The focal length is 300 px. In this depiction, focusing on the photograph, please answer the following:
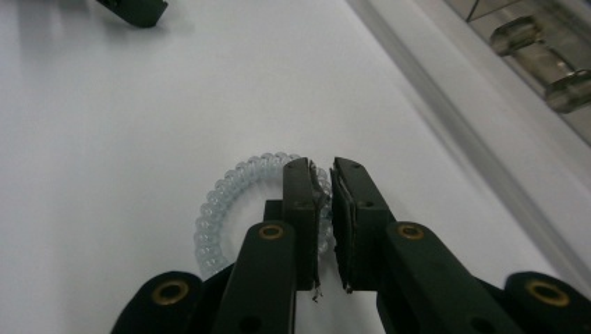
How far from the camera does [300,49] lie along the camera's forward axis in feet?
0.51

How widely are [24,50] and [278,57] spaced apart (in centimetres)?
13.4

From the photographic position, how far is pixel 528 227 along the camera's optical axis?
0.12 meters

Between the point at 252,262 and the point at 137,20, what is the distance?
0.15 m

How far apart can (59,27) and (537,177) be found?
24.7 cm

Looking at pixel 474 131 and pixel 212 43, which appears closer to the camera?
pixel 474 131

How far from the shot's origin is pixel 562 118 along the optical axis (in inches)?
5.33

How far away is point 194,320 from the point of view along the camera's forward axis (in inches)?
2.03

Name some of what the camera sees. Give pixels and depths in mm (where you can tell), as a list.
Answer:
- white table (105,138): 135 mm
- clear spiral hair tie (230,202)

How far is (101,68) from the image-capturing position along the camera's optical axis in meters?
0.15

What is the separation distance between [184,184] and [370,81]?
0.320ft

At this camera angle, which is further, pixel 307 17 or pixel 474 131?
pixel 307 17

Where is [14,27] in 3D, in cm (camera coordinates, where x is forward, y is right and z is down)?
(16.6, -15.4, -7.7)

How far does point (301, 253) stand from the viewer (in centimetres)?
7.5

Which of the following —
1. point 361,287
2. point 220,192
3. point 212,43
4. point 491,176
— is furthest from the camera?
point 212,43

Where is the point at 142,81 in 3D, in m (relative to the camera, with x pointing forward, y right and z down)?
(0.149, -0.075, -0.042)

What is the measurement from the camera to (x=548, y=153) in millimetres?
128

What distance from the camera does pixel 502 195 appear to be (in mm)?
121
